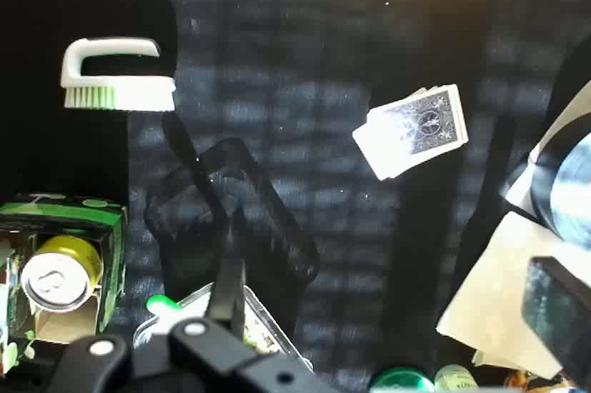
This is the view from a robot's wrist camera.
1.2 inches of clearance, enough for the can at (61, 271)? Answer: No.
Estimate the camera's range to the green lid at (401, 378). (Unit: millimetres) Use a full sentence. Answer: The green lid at (401, 378) has a depth from the camera of 660 millimetres.
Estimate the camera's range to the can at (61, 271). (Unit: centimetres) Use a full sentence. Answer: Relative to the camera, the can at (61, 271) sits at a depth of 43.0 centimetres.
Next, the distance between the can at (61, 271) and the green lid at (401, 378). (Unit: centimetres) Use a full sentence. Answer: A string stretched from the can at (61, 271) to the green lid at (401, 378) would measure 43.1 centimetres.
